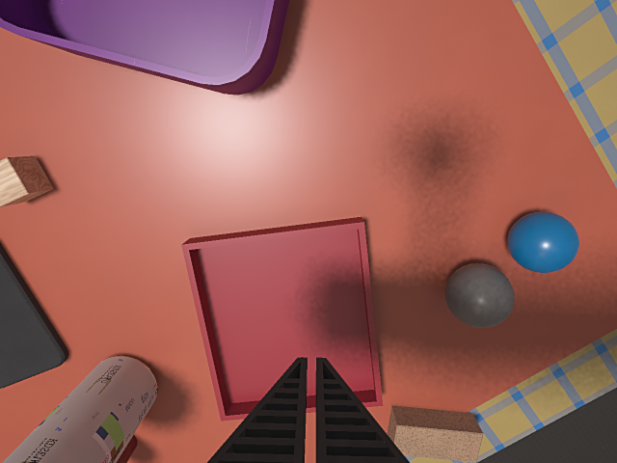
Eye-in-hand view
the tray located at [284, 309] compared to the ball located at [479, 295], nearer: The ball
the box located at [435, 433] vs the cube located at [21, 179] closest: The cube
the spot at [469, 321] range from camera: 243 mm
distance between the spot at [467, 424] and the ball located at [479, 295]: 121 mm
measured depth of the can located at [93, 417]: 234 mm
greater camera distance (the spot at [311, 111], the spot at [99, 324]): The spot at [99, 324]
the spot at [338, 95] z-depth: 246 mm
